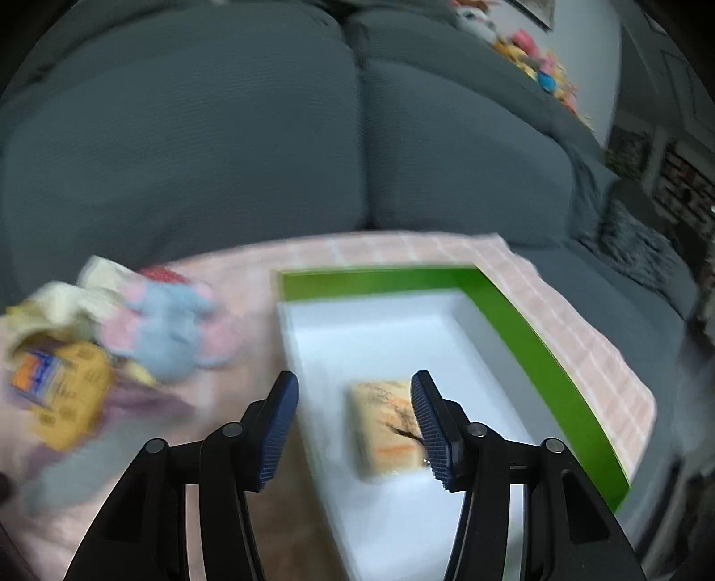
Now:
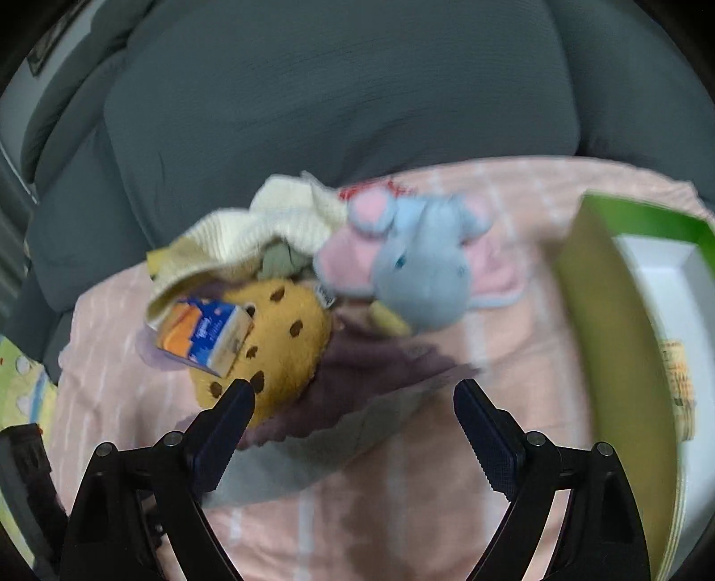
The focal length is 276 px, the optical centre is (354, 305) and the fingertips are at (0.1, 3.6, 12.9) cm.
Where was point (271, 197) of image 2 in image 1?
[89, 275]
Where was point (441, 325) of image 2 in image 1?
[175, 379]
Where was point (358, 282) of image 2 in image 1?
[125, 348]
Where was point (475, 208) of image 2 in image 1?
[207, 292]
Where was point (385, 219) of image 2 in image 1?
[141, 303]
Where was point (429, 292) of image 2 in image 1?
[162, 356]
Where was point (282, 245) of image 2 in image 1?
[85, 318]
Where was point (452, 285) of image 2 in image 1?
[178, 351]
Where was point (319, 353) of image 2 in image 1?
[104, 397]
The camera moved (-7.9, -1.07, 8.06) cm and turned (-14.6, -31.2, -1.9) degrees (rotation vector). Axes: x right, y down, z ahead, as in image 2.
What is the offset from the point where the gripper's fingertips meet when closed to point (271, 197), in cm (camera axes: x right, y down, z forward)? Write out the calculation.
Same point in image 1: (89, 275)
Lens distortion: too large to triangulate
Depth ≈ 25.8 cm
Right of the camera ≈ -8.5 cm
Down from the camera ≈ -11.1 cm
Offset = (right, down, depth) − fingertips = (-8.5, -11.1, 25.8) − (0.1, 3.6, 12.9) = (-8.6, -14.7, 12.9) cm
Between the fingers? no
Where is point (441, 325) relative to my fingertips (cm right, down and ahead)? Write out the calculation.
Same point in image 1: (175, 379)
Lens distortion: too large to triangulate
Depth ≈ 16.0 cm
Right of the camera ≈ 5.2 cm
Down from the camera ≈ 1.2 cm
Offset = (right, down, depth) − fingertips = (5.2, 1.2, 16.0) − (0.1, 3.6, 12.9) = (5.1, -2.4, 3.1) cm
Between the fingers? no
